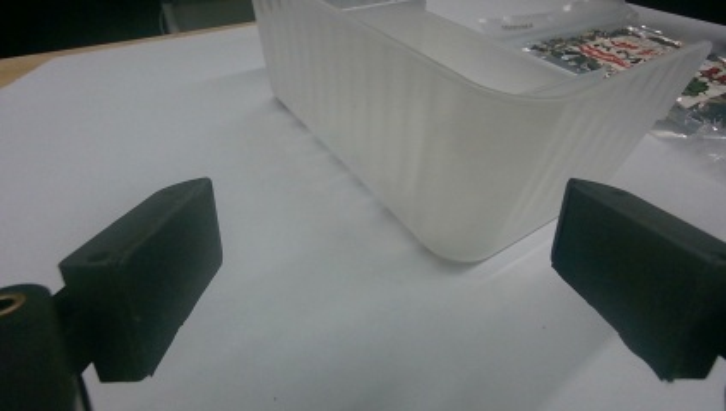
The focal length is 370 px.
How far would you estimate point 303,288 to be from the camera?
0.17 metres

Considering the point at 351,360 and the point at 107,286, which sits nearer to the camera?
the point at 107,286

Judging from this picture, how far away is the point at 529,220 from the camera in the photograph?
0.576ft

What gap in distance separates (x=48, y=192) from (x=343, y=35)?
0.19 meters

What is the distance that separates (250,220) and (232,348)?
0.07m

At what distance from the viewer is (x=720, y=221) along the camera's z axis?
0.685 ft

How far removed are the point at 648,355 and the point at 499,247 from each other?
10.8 centimetres

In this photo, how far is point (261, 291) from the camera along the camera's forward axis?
16.7 cm

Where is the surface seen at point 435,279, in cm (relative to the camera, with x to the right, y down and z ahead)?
(3.4, 3.5, 17.5)

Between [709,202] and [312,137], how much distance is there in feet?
0.82

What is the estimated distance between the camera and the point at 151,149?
0.24 metres

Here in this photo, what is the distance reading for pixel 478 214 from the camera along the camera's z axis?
0.15 metres

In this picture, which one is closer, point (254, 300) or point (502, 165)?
point (502, 165)

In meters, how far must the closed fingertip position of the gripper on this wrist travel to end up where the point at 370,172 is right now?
0.10

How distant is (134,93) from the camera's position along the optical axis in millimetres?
300

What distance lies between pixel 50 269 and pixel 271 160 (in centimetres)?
12.5

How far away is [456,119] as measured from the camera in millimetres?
129

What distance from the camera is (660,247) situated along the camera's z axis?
0.07 metres

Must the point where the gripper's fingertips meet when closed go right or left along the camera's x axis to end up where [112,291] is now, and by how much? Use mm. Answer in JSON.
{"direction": "left", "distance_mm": 46}

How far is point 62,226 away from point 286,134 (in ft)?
0.46

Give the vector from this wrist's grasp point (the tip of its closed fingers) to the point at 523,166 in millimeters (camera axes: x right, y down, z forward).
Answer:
(52, -9, 25)

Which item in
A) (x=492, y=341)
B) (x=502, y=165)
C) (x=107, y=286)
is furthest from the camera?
(x=492, y=341)

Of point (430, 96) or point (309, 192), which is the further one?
point (309, 192)

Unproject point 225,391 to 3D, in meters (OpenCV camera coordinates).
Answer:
(-0.050, 0.068, 0.135)

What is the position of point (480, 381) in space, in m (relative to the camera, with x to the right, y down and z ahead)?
(0.044, 0.066, 0.140)

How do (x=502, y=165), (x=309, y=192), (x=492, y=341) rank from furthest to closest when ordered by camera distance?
(x=309, y=192)
(x=492, y=341)
(x=502, y=165)

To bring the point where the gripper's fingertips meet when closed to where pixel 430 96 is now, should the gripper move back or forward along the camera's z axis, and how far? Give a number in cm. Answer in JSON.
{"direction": "forward", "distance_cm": 2.8}
